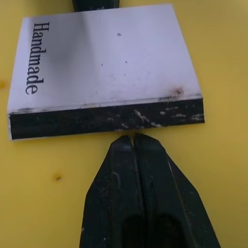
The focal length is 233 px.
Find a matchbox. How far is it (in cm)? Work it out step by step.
Position in the image: (103, 59)
Opposite edges: (11, 79), (192, 62)
Size in the image = √((192 - 11)² + (79 - 62)²) = 182 px
True size ≈ 8.4 cm
Depth = focal length · true size / size in the image = 233 · 8.4 / 182 = 10.8 cm
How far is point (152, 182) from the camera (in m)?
0.065
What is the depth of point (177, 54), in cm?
11.1
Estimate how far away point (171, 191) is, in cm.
6.3
